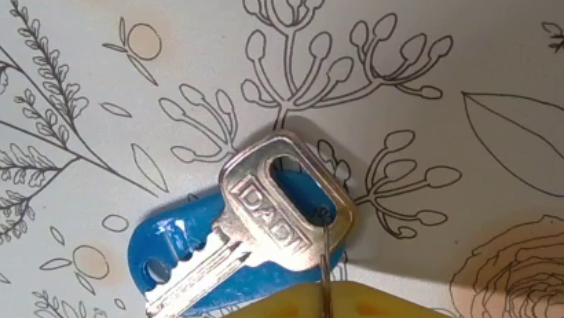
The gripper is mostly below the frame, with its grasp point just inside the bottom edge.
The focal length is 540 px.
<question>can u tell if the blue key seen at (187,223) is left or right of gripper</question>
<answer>left</answer>
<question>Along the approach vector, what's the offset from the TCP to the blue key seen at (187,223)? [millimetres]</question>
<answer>17</answer>
